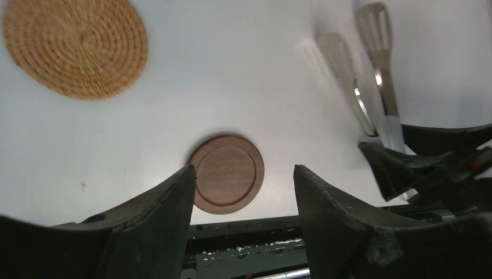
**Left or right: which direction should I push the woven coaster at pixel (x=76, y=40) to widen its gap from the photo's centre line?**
Left

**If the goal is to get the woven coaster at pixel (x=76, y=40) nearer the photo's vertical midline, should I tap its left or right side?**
Left

